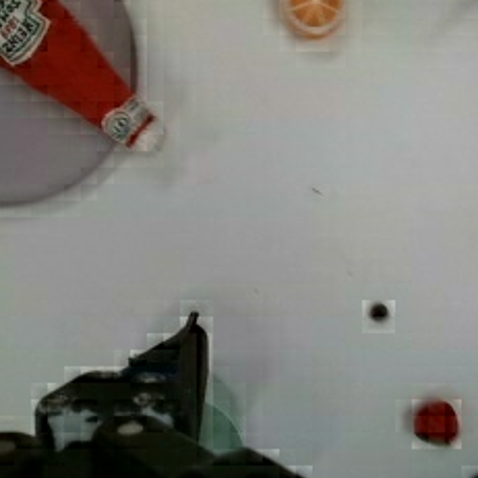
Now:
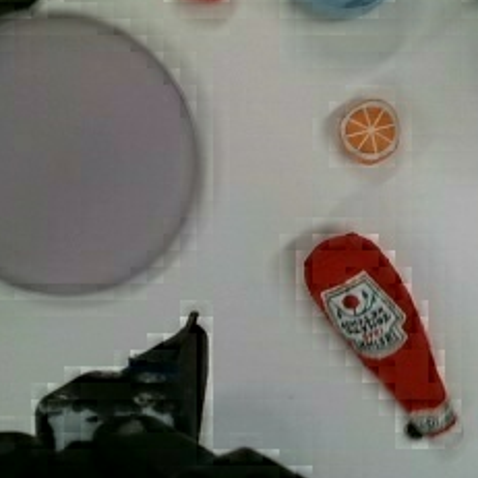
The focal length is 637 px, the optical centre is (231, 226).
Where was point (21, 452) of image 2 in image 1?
on the gripper
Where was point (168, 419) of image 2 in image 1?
on the gripper
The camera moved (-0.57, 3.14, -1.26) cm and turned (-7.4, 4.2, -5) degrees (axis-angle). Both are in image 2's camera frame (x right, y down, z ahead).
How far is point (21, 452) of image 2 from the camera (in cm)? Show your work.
Same point in image 1: it moves with the camera, so can't triangulate
Depth by eye ≈ 9.5 cm
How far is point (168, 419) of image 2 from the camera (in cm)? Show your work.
Same point in image 1: it moves with the camera, so can't triangulate
Depth by eye ≈ 11.0 cm
